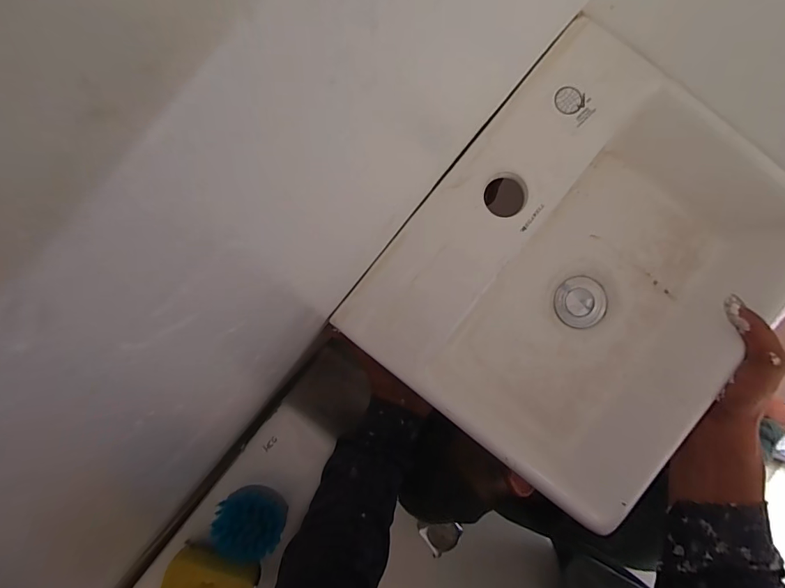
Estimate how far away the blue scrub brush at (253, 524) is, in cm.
38.4
